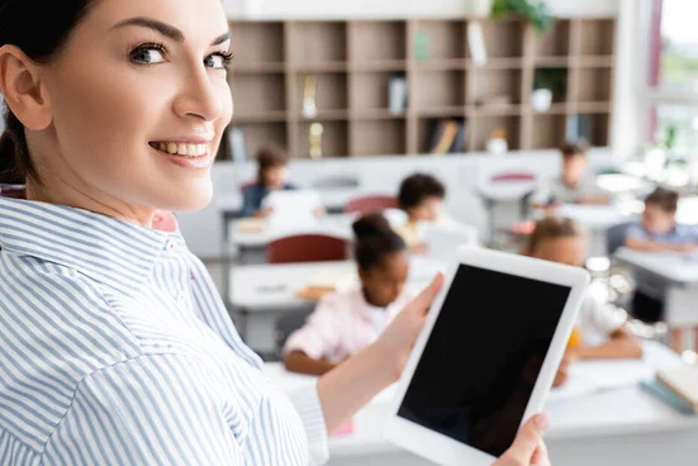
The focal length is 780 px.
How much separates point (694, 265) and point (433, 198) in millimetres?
1408

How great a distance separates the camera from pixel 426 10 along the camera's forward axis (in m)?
7.05

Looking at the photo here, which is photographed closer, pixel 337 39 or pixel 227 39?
pixel 227 39

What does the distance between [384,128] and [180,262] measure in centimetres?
639

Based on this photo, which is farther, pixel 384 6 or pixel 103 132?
pixel 384 6

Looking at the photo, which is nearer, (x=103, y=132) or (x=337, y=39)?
(x=103, y=132)

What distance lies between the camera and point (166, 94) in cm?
69

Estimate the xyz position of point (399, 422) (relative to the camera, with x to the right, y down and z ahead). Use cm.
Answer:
(7, 27, 112)

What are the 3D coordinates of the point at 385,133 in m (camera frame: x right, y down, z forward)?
(0.34, -0.92, 7.19)

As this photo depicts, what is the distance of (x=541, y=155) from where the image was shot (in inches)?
279

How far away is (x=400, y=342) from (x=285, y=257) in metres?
2.90

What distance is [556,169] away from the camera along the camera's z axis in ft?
23.3

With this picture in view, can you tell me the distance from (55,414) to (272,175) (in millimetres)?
4857

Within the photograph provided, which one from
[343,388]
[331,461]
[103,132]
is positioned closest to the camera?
[103,132]

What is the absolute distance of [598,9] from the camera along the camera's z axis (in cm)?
722

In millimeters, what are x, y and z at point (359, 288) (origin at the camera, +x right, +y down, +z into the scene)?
(35, 192, 2718)

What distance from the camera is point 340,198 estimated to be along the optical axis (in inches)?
237

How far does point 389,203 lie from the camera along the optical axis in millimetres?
5370

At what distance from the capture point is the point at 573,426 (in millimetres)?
1931

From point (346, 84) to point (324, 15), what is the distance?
62cm

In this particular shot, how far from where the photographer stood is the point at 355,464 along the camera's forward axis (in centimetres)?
195

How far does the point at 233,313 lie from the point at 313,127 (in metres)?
2.99

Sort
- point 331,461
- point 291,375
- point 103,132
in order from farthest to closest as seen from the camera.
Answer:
point 291,375, point 331,461, point 103,132
